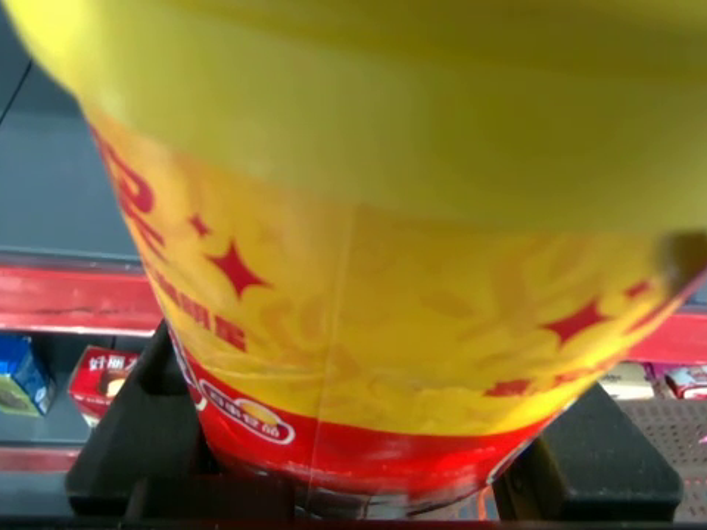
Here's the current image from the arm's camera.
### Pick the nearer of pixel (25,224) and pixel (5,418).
Pixel (25,224).

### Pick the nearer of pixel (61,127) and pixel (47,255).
Pixel (47,255).

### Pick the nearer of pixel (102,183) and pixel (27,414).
Pixel (102,183).

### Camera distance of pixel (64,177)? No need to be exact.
30 cm.

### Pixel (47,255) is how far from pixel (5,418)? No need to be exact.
41 cm.

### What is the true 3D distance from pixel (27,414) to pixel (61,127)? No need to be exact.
41 cm.

